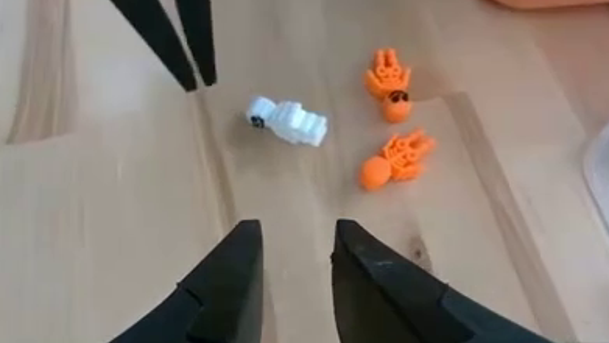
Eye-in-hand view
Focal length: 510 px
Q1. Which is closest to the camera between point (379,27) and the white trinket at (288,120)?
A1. The white trinket at (288,120)

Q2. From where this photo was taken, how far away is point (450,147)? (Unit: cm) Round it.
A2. Approximately 23cm

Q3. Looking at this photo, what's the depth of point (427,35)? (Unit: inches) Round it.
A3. Approximately 10in

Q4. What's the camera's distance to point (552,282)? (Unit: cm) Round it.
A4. Approximately 21cm

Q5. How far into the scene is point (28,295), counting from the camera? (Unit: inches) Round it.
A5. Approximately 7in

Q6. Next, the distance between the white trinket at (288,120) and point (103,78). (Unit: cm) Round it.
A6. Approximately 9cm

